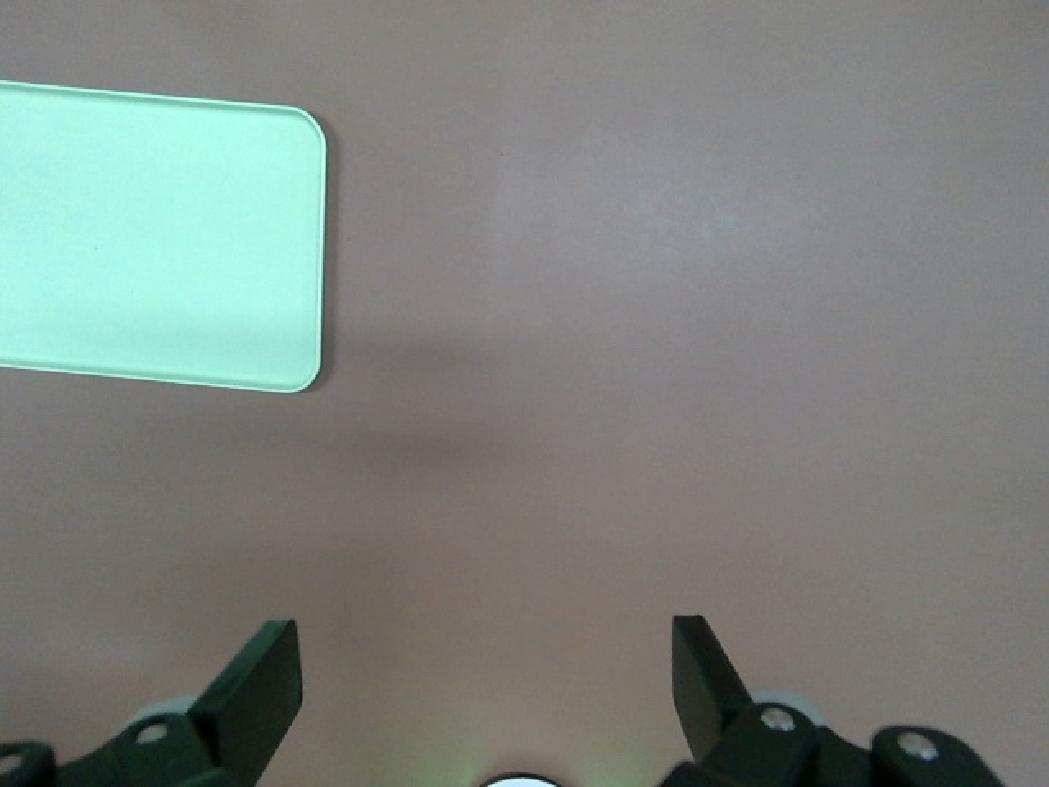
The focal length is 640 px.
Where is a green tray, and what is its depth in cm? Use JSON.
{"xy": [161, 220], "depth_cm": 60.1}
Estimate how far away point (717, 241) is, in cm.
58.7
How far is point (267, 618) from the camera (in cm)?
68.0
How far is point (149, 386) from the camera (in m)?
0.64
